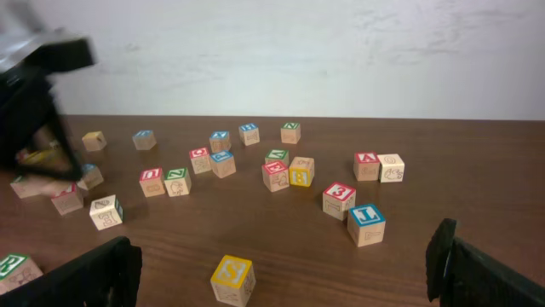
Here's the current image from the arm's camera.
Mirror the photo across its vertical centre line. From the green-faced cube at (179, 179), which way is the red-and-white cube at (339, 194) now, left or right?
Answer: Left
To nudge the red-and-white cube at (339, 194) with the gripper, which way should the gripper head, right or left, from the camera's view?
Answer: Right
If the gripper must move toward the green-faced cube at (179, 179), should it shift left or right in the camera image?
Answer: Left
